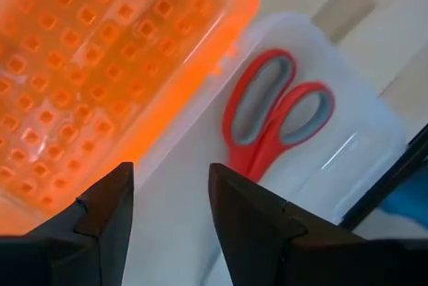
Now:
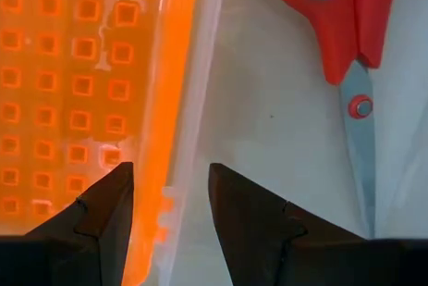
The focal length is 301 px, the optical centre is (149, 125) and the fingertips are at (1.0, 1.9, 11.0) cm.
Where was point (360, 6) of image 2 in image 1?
[256, 157]
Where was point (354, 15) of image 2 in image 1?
[251, 160]
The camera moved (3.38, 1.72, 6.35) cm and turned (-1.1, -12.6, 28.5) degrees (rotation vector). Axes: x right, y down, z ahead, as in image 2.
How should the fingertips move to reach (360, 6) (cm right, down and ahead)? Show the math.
Same point in image 1: (256, 157)
Lens distortion: small
Without the rotation = (256, 157) rotated by (1.1, 12.6, -28.5) degrees = (337, 76)
Parallax in y = 76 − 6 = 70 px
Pixels from centre = 76 − 125 = -49 px
Depth = (focal length × move down − pixels from centre × move ahead) ÷ parallax = (301 × 1.72 − (-49) × 6.35) ÷ 70 = (517.72 − (-311.15)) ÷ 70 = 828.87 ÷ 70 = 11.8 cm
Right of the camera = (x − centre x) × depth ÷ focal length = (360 − 149) × 11.8 ÷ 301 = 8.3 cm
Down from the camera = (y − centre y) × depth ÷ focal length = (6 − 125) × 11.8 ÷ 301 = -4.7 cm
From the fingertips = (right, down, depth) − fingertips = (8.3, -4.7, 11.8) − (1.0, 1.9, 11.0) = (7.3, -6.6, 0.8) cm
Would closing now pinch that exact spot? no
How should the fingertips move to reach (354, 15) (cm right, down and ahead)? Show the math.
Same point in image 1: (251, 160)
Lens distortion: small
Without the rotation = (251, 160) rotated by (1.1, 12.6, -28.5) degrees = (333, 82)
Parallax in y = 82 − 15 = 67 px
Pixels from centre = 82 − 125 = -43 px
Depth = (focal length × move down − pixels from centre × move ahead) ÷ parallax = (301 × 1.72 − (-43) × 6.35) ÷ 67 = (517.72 − (-273.05)) ÷ 67 = 790.77 ÷ 67 = 11.8 cm
Right of the camera ≈ 8.2 cm
Down from the camera ≈ -4.4 cm
From the fingertips = (right, down, depth) − fingertips = (8.2, -4.4, 11.8) − (1.0, 1.9, 11.0) = (7.2, -6.3, 0.8) cm
Would closing now pinch that exact spot? no
